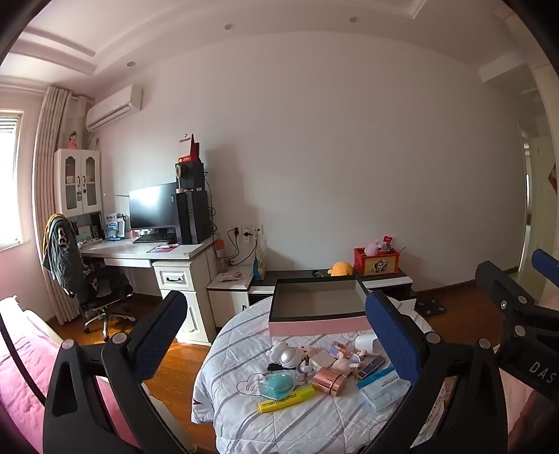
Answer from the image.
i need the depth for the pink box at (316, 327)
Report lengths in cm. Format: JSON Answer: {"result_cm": 49}
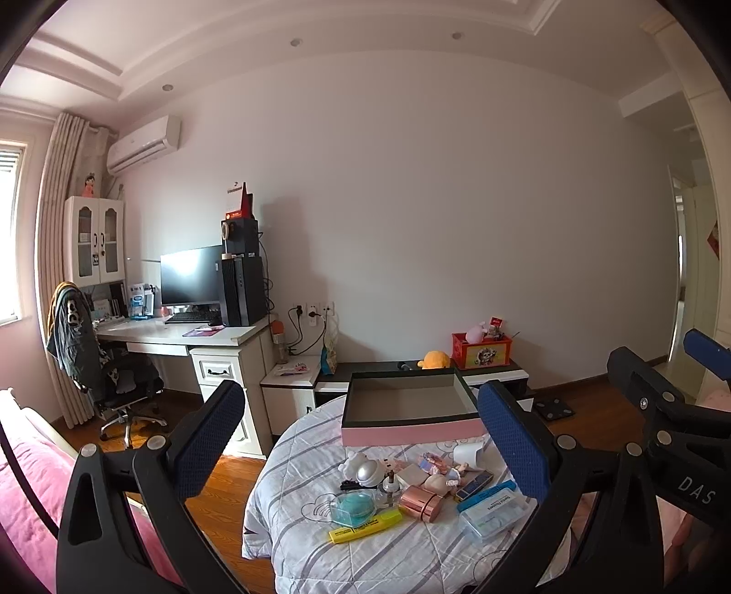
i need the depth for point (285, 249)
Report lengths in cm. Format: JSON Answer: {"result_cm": 169}
